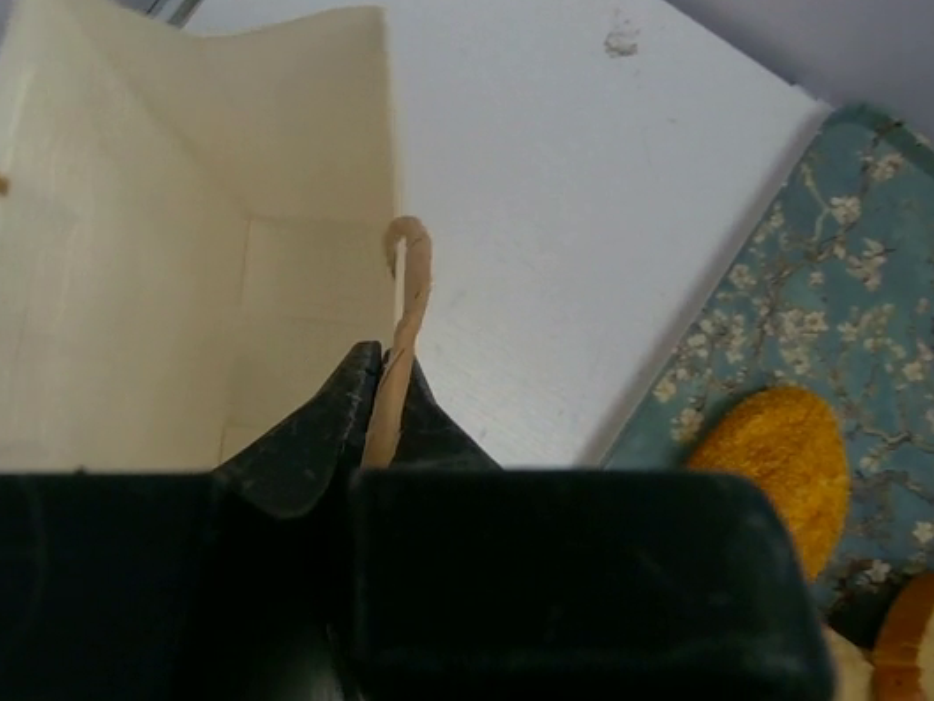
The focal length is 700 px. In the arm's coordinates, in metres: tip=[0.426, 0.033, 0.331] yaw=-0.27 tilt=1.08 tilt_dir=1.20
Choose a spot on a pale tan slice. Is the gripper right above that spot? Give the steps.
Pale tan slice: at (906, 670)
Where the gripper would land: (317, 395)
Error right in the picture ≈ 0.004 m
Error up in the picture ≈ -0.022 m
Picture right, in the arm's axes = (cos(yaw), sin(yaw)) = (cos(-0.27), sin(-0.27)) = (0.964, -0.267)
Picture up, in the arm's axes = (-sin(yaw), cos(yaw)) = (0.267, 0.964)
Move = error right · picture right + error up · picture up = 0.004 · (0.964, -0.267) + (-0.022) · (0.267, 0.964) = (-0.002, -0.022) m
Goal = tip + move = (0.426, 0.033) + (-0.002, -0.022) = (0.424, 0.011) m
Length of the move = √((-0.002)² + (-0.022)²) = 0.022 m
Lined up (within 0.02 m)? 0.022 ≥ 0.02, so no
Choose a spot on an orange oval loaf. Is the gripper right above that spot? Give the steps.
Orange oval loaf: at (781, 440)
Where the gripper would land: (317, 395)
Error right in the picture ≈ 0.291 m
Error up in the picture ≈ -0.028 m
Picture right, in the arm's axes = (cos(yaw), sin(yaw)) = (cos(-0.27), sin(-0.27)) = (0.964, -0.267)
Picture up, in the arm's axes = (-sin(yaw), cos(yaw)) = (0.267, 0.964)
Move = error right · picture right + error up · picture up = 0.291 · (0.964, -0.267) + (-0.028) · (0.267, 0.964) = (0.273, -0.105) m
Goal = tip + move = (0.426, 0.033) + (0.273, -0.105) = (0.699, -0.072) m
Length of the move = √(0.273² + (-0.105)²) = 0.292 m
Lined up (within 0.02 m)? 0.292 ≥ 0.02, so no
